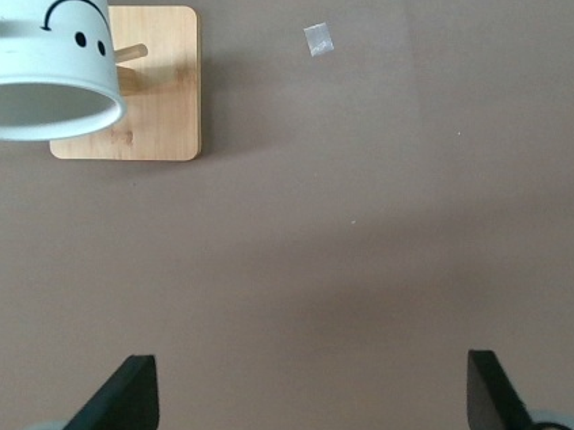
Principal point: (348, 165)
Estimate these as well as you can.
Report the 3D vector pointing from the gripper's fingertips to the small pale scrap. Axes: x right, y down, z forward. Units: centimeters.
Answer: (-2.0, -19.4, 38.0)
